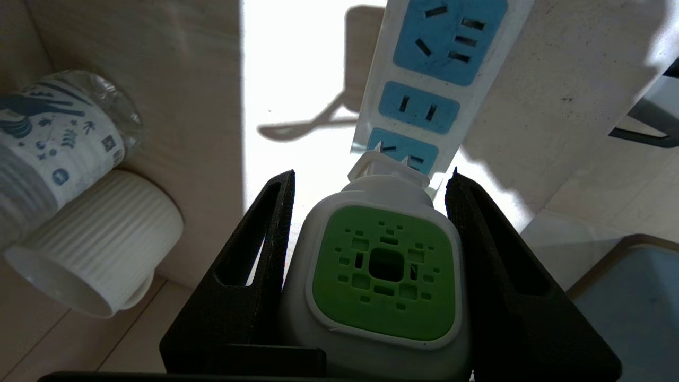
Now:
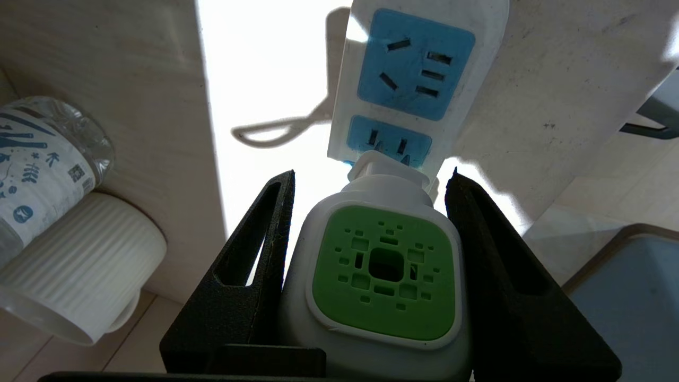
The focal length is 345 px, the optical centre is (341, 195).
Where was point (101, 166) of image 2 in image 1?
[131, 140]
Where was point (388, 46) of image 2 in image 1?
[426, 13]
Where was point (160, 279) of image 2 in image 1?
[172, 263]
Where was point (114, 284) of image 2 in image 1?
[134, 258]
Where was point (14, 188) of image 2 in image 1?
[54, 150]
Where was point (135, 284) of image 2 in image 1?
[150, 263]
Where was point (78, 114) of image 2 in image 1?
[112, 89]
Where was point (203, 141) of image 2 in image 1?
[232, 116]
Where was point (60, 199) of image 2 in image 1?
[93, 167]
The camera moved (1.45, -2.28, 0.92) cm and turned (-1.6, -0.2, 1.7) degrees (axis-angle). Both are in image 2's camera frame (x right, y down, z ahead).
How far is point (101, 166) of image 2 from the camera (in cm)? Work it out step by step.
Match in image 1: (131, 140)
Lens distortion: small
Corrected for the turn = (131, 140) rotated by (1.6, 0.2, -1.7) degrees = (130, 136)
Parallax in y = 136 - 166 = -30 px
Pixels from centre = 136 - 195 = -59 px
Depth = (focal length * move down - pixels from centre * move ahead) / parallax = (345 * (-2.28) - (-59) * 0.92) / (-30) = (-786.6 - (-54.28)) / (-30) = -732.32 / (-30) = 24.4 cm
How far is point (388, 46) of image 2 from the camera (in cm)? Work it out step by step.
Match in image 1: (426, 13)
Lens distortion: small
Corrected for the turn = (426, 13) rotated by (1.6, 0.2, -1.7) degrees = (423, -2)
Parallax in y = -2 - 46 = -48 px
Pixels from centre = -2 - 195 = -197 px
Depth = (focal length * move down - pixels from centre * move ahead) / parallax = (345 * (-2.28) - (-197) * 0.92) / (-48) = (-786.6 - (-181.24)) / (-48) = -605.36 / (-48) = 12.6 cm
